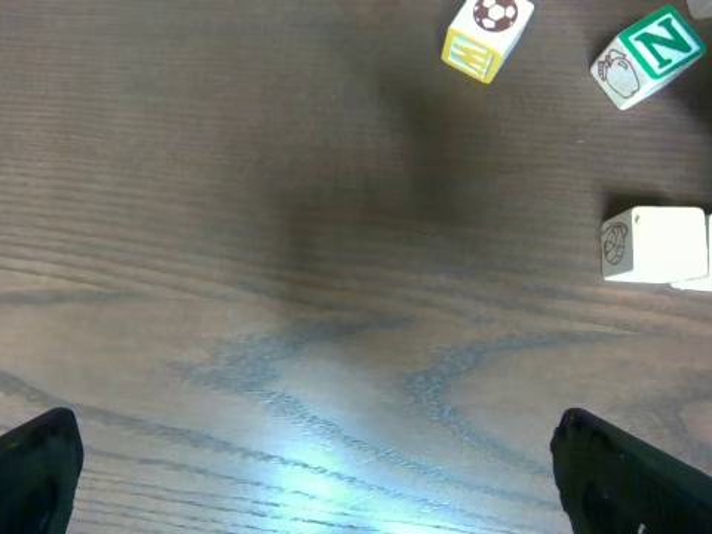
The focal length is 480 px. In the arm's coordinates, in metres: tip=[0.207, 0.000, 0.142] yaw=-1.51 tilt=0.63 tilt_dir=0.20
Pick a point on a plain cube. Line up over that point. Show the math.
Plain cube: pixel (653, 236)
Spot straight below the gripper: (339, 384)
Gap right in the picture ≈ 0.137 m
Gap up in the picture ≈ 0.067 m
Picture right, in the arm's axes = (cos(yaw), sin(yaw)) = (cos(-1.51), sin(-1.51)) = (0.061, -0.998)
Picture up, in the arm's axes = (-sin(yaw), cos(yaw)) = (0.998, 0.061)
Move = gap right × picture right + gap up × picture up = 0.137 × (0.061, -0.998) + 0.067 × (0.998, 0.061) = (0.075, -0.133) m
Target = tip + move = (0.207, 0.000) + (0.075, -0.133) = (0.282, -0.133) m
Length of the move = √(0.075² + (-0.133)²) = 0.153 m
Lined up to begin with (within 0.02 m)? 0.153 ≥ 0.02, so no
